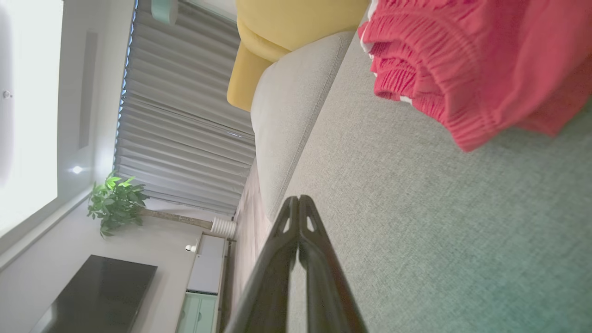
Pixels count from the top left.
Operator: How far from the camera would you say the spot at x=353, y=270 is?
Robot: 0.180 metres
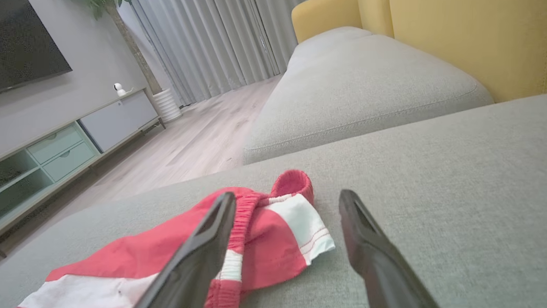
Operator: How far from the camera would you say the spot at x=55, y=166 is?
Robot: 1.875 metres
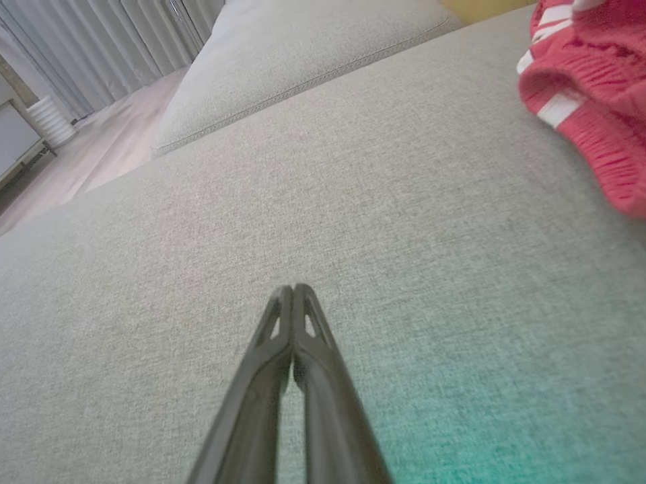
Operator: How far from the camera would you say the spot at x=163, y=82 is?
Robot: 2.971 metres
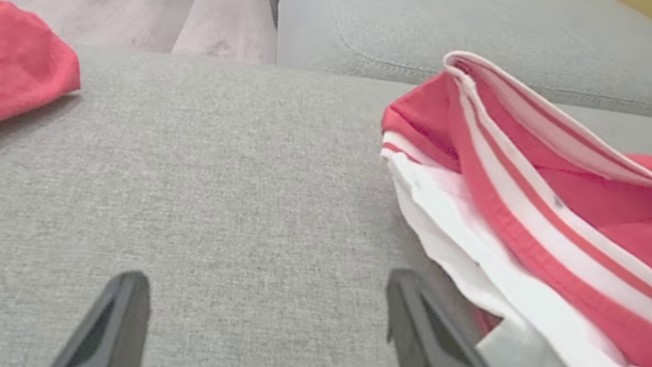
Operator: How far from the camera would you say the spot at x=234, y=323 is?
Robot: 0.196 metres
